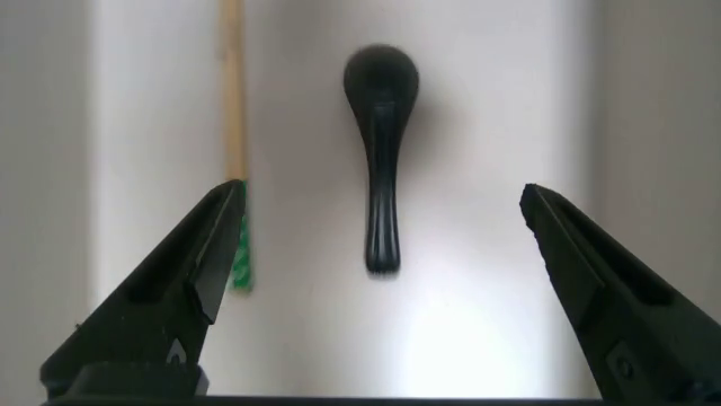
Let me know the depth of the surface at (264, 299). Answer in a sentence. The distance between the lens and the surface at (264, 299) is 10.5 inches.
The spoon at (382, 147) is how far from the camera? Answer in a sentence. The depth of the spoon at (382, 147) is 9.8 inches.
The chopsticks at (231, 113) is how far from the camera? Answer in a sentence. The range from the camera to the chopsticks at (231, 113) is 10.1 inches.
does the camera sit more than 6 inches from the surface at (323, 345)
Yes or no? Yes
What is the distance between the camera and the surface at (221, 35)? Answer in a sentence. The surface at (221, 35) lies at roughly 10.1 inches from the camera.
